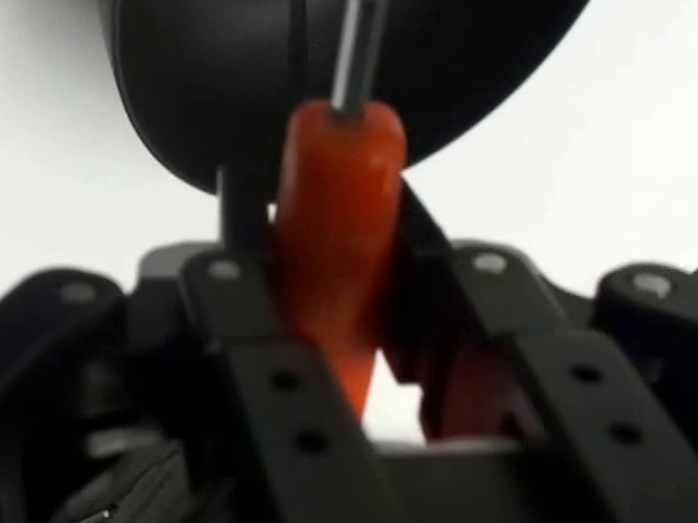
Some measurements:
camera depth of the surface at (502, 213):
538 millimetres
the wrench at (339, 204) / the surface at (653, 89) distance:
433 millimetres
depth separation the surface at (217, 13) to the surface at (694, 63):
198 millimetres
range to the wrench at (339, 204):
143 millimetres
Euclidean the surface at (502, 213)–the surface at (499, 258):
404 millimetres
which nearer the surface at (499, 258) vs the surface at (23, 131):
the surface at (499, 258)
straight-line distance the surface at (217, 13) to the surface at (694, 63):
305 millimetres
